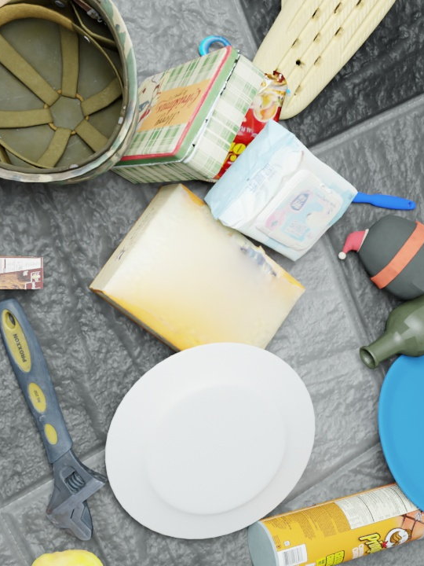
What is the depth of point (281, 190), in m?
0.74
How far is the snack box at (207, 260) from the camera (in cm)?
79.7
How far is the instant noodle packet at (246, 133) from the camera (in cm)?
78.6
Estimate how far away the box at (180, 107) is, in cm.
70.9
